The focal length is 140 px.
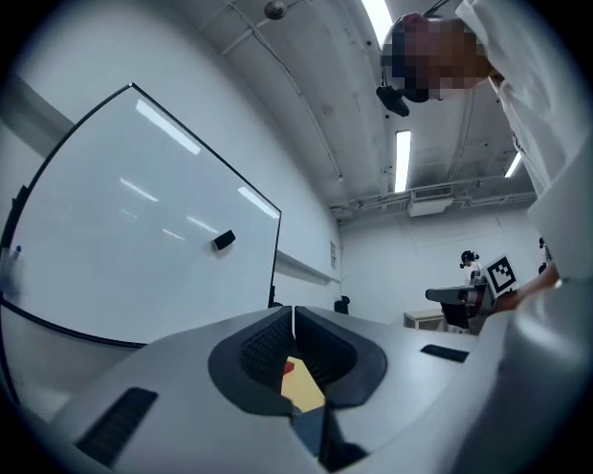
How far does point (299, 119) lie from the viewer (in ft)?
5.40

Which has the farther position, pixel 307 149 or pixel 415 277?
pixel 415 277

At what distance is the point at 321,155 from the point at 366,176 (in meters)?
1.10

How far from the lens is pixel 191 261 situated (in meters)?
0.51

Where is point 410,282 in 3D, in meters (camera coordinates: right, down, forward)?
(2.503, 1.008, 2.617)

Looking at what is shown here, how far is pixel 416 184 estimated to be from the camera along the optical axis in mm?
2730

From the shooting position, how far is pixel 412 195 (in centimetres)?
255.9

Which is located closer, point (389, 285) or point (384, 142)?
point (384, 142)

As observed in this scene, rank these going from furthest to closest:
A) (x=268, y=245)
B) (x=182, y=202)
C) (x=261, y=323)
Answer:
1. (x=268, y=245)
2. (x=182, y=202)
3. (x=261, y=323)

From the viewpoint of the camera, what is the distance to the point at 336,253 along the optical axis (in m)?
3.25

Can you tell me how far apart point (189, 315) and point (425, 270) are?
3.90 m

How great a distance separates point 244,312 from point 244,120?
5.211 ft

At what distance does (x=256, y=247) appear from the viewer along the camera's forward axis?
0.86 m

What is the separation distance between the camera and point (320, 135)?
1676mm

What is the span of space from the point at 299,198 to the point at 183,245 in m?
1.64

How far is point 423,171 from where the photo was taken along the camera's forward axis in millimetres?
2379

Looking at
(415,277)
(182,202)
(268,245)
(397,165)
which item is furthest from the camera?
(415,277)

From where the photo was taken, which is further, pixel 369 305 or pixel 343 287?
pixel 343 287

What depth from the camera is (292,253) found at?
5.068 ft

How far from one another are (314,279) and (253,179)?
1783 millimetres

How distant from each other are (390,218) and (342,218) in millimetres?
1274

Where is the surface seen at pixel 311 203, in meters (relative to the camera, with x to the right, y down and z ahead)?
(0.242, -0.557, 2.314)

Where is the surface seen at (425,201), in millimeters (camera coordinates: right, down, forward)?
(2731, -753, 2420)
